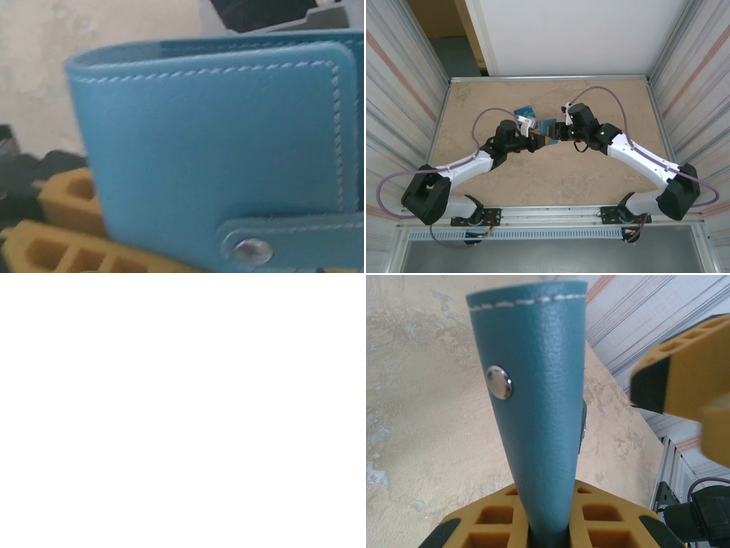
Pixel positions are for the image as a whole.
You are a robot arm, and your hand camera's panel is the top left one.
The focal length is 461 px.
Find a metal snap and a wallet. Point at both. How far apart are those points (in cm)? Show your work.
Metal snap: pixel (250, 251), depth ≈ 12.1 cm
Wallet: pixel (224, 165), depth ≈ 11.3 cm
Gap across the image ≈ 2.4 cm
Depth gap = 12.1 - 11.3 = 0.8 cm
Straight-line distance = √(gap across the image² + depth gap²) = √(2.4² + 0.8²) = 2.5 cm
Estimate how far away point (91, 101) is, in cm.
11.2
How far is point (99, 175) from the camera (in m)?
0.124
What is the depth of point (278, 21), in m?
0.315
